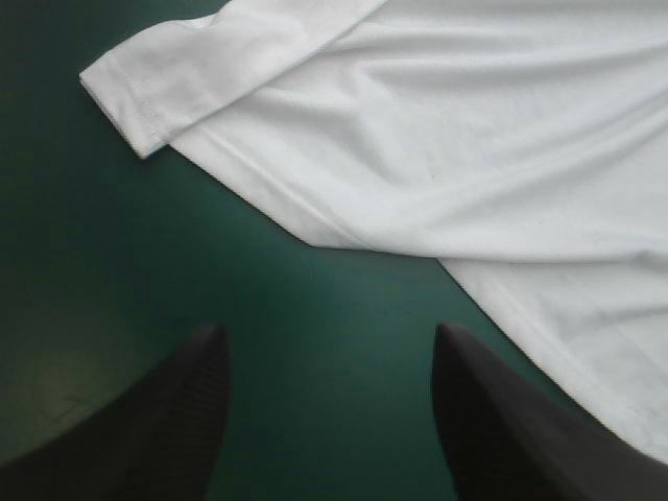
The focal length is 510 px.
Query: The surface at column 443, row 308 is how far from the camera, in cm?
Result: 32.2
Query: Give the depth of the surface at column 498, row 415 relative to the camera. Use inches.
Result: 3.2
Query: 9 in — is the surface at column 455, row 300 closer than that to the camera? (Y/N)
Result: N
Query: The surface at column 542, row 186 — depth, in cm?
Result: 33.4
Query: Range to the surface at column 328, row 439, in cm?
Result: 30.9
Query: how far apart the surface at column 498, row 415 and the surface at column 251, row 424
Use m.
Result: 0.251
